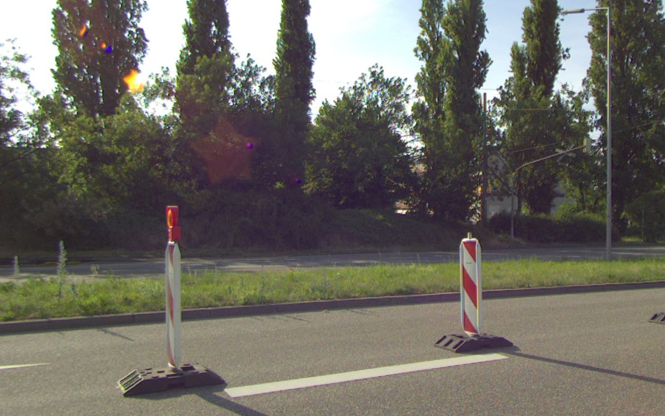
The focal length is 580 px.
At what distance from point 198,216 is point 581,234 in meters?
26.8

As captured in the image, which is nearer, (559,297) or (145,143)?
(559,297)

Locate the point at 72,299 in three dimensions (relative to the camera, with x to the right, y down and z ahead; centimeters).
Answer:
(-352, 119, 801)

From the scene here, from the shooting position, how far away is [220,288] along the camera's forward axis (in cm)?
914

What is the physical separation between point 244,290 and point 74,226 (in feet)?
68.3

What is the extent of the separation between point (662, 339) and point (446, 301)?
10.9 feet

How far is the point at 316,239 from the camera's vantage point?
28968 mm

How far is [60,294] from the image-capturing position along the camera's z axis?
8458 millimetres

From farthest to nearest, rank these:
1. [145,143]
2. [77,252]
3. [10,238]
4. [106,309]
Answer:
[145,143] → [10,238] → [77,252] → [106,309]

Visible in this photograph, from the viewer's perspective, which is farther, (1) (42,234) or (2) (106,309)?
(1) (42,234)

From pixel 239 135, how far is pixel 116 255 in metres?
8.56

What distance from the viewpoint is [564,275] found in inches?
463

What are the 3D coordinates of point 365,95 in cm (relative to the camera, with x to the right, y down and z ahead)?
(206, -669, 3610)

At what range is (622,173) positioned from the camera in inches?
2047

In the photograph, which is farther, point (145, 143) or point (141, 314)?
point (145, 143)

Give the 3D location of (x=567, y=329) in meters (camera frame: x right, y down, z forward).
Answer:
(2.95, 1.47, 7.20)

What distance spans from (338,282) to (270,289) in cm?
121

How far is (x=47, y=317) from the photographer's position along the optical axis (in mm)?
7309

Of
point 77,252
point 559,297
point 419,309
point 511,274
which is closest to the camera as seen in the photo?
point 419,309

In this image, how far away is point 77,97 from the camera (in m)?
52.0

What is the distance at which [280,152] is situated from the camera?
31999 mm

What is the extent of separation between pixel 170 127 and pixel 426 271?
2662cm

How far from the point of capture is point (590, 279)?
11.7 m
